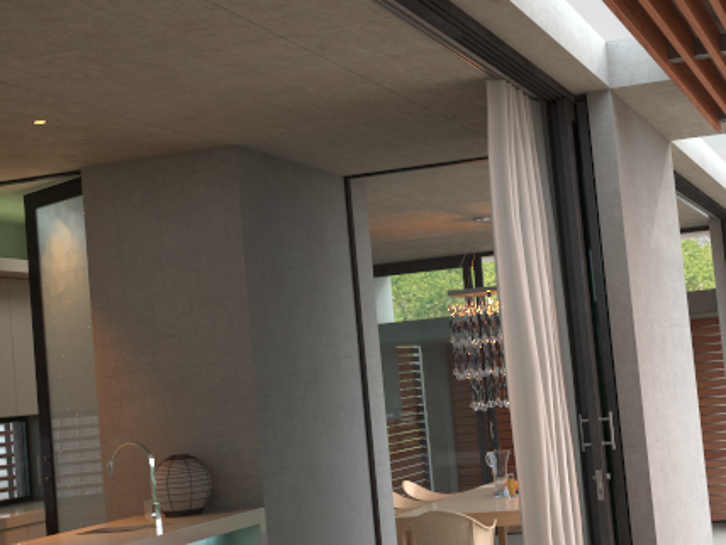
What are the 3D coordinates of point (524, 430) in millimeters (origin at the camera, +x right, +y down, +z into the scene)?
(771, 750, 7122)

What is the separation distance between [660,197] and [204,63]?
12.2 ft

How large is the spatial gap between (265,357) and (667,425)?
2311 mm

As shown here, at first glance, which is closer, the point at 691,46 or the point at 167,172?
the point at 691,46

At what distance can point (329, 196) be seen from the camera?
9899 mm

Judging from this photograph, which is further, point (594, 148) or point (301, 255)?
point (301, 255)

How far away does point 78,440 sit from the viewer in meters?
9.25

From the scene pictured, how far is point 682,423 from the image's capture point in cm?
898

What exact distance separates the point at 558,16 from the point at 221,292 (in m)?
2.79

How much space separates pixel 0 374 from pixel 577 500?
14.4ft

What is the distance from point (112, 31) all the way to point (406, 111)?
8.24ft

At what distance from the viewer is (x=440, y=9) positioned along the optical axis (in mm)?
5686

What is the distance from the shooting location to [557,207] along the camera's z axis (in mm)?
7934

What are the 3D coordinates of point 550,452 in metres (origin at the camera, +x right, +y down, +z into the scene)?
(0.90, 0.86, 7.20)

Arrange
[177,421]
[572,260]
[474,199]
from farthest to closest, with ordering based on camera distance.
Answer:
[474,199] > [177,421] > [572,260]

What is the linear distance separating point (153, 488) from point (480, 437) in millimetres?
9871

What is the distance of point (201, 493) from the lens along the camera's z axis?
826 cm

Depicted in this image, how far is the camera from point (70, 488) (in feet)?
30.6

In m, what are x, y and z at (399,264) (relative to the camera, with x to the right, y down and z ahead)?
(0.43, -0.10, 17.68)

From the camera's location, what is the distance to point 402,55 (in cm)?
661

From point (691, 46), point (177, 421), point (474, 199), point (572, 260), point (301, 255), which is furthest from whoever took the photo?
point (474, 199)

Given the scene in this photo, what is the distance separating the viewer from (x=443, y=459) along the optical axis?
17419 mm

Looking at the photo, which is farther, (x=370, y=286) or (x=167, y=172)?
(x=370, y=286)
